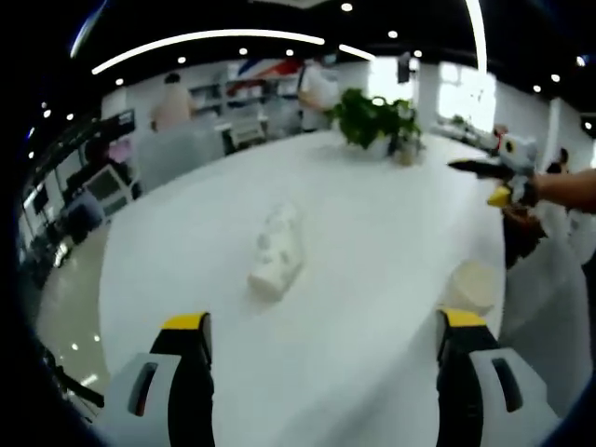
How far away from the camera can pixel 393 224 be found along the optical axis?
42.2 centimetres

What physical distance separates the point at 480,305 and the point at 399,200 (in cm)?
40.3

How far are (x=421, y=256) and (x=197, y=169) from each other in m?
1.01

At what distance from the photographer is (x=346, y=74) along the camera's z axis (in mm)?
4706

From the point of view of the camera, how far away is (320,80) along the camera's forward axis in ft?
4.13

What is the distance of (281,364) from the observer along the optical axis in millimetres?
203

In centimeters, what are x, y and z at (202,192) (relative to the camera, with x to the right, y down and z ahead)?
(-40.3, -12.9, 59.9)

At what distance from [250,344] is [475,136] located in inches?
138.77

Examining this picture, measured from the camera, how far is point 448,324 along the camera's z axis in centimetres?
7.7

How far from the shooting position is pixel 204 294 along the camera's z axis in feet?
0.93

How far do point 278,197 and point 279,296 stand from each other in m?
0.32

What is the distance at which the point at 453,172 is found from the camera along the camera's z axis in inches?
28.31

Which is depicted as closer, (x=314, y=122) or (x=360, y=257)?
(x=360, y=257)

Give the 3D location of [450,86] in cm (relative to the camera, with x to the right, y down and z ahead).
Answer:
(330.7, -358.7, 313.6)

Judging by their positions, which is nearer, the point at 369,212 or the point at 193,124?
the point at 369,212

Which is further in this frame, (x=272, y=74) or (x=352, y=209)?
(x=272, y=74)

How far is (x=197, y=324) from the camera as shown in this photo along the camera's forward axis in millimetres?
82

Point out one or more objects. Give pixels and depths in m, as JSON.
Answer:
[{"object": "counter", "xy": [372, 260], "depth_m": 0.342}]
